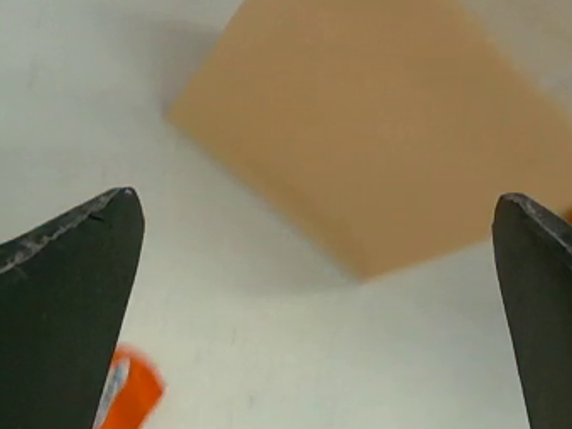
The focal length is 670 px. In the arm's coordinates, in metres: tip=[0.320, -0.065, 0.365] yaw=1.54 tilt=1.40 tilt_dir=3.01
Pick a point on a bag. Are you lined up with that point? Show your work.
Bag: pixel (424, 61)
Spot straight below the gripper: (57, 380)
Offset right in the picture ≈ 0.114 m
Offset up in the picture ≈ 0.137 m
Picture right, in the arm's axes = (cos(yaw), sin(yaw)) = (cos(1.54), sin(1.54)) = (0.031, 1.000)
Picture up, in the arm's axes = (-sin(yaw), cos(yaw)) = (-1.000, 0.031)
Move = offset right × picture right + offset up × picture up = 0.114 × (0.031, 1.000) + 0.137 × (-1.000, 0.031) = (-0.133, 0.118) m
New position = tip + move = (0.320, -0.065) + (-0.133, 0.118) = (0.187, 0.053) m
Length of the move = √((-0.133)² + 0.118²) = 0.178 m
Lined up (within 0.02 m)? 0.178 ≥ 0.02, so no
